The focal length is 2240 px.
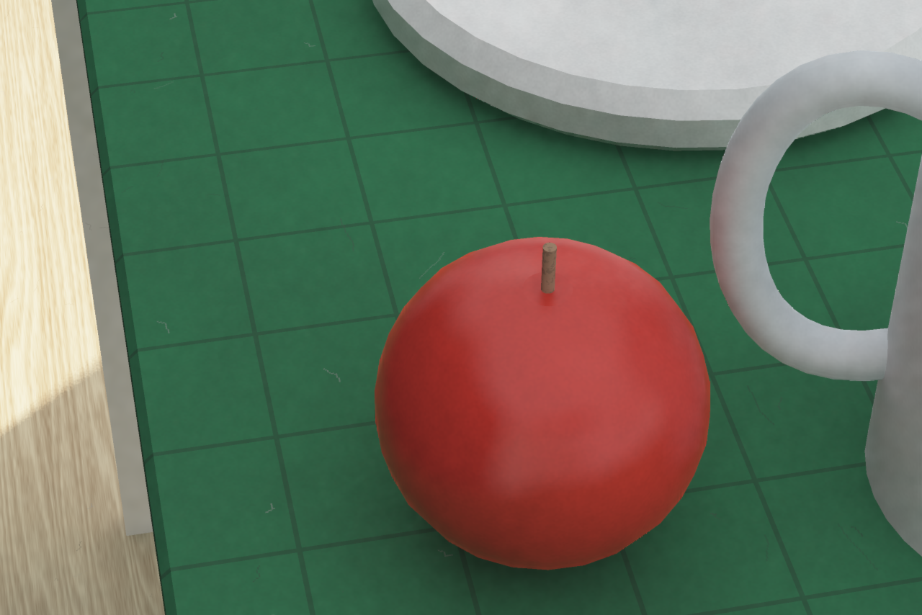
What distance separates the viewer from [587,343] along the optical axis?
399 mm

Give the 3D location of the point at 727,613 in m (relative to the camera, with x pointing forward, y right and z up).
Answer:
(0.427, 0.051, -0.058)

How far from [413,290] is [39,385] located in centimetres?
131.1

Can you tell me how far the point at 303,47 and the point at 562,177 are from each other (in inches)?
3.14

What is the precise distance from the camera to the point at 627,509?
0.406 metres

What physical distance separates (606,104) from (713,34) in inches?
1.36

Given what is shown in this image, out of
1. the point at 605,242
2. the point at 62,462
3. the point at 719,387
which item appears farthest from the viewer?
the point at 62,462

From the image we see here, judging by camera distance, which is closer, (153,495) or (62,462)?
(153,495)

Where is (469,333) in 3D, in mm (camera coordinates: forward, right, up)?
(403, 1, -5)

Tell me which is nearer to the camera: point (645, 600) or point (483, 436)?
point (483, 436)

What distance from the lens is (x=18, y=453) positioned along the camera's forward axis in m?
1.709

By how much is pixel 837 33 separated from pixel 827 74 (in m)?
0.144

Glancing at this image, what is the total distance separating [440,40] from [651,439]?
16.4 cm

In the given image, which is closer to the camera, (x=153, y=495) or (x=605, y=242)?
(x=153, y=495)

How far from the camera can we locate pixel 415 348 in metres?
0.409

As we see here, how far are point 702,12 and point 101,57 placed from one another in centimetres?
14.8

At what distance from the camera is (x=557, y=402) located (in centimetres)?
39.6

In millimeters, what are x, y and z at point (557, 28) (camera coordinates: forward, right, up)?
(533, 23, 66)

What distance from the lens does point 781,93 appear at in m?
0.398

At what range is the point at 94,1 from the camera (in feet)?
1.869

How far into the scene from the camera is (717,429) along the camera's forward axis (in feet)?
1.518

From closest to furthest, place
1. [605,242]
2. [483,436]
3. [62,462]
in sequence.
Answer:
1. [483,436]
2. [605,242]
3. [62,462]

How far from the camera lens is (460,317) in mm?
406
